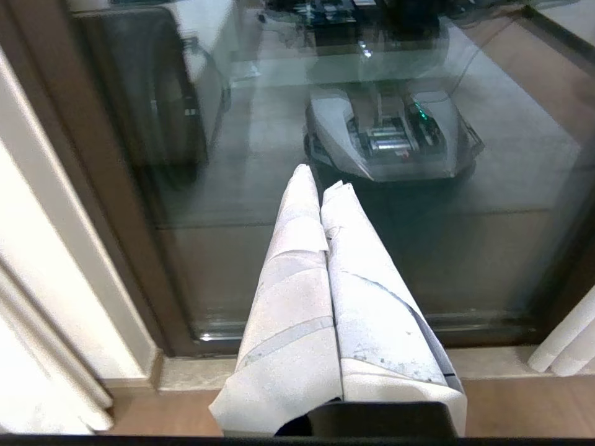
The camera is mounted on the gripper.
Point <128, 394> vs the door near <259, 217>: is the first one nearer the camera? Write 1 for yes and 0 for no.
0
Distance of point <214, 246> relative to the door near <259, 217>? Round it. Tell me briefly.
It's about 5 in.
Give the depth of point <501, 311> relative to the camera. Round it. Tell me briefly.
Roughly 40 in from the viewpoint.
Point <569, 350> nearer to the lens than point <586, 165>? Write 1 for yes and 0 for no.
0
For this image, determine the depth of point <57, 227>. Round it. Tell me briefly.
25 in.
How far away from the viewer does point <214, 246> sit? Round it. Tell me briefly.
Point <214, 246> sits about 33 in away.
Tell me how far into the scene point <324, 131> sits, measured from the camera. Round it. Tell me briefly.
Roughly 26 in.
